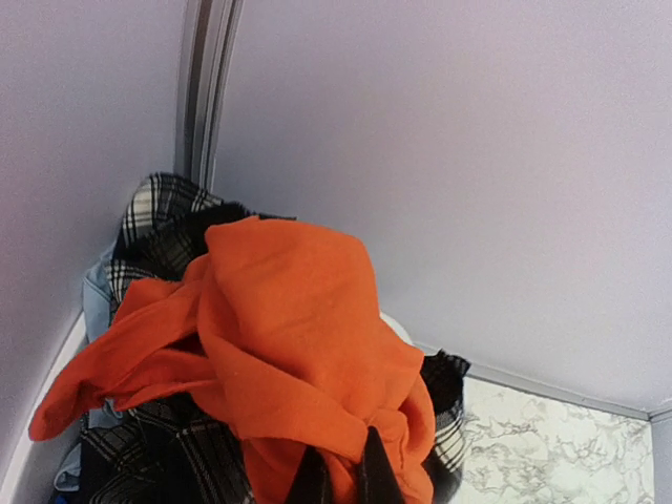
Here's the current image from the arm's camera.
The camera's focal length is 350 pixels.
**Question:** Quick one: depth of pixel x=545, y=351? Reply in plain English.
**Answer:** From the viewpoint of this photo, pixel x=545, y=351 is 486 millimeters away.

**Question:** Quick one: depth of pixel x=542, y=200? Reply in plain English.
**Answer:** From the viewpoint of this photo, pixel x=542, y=200 is 284 millimeters away.

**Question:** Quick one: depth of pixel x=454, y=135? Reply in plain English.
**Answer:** From the viewpoint of this photo, pixel x=454, y=135 is 261 millimeters away.

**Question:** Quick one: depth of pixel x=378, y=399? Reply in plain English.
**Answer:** From the viewpoint of this photo, pixel x=378, y=399 is 98 millimeters away.

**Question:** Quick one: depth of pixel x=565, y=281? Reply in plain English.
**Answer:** From the viewpoint of this photo, pixel x=565, y=281 is 357 millimeters away.

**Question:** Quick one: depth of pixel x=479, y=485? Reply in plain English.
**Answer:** From the viewpoint of this photo, pixel x=479, y=485 is 428 millimeters away.

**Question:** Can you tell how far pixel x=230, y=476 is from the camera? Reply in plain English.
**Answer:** From where the picture was taken, pixel x=230, y=476 is about 159 millimeters away.

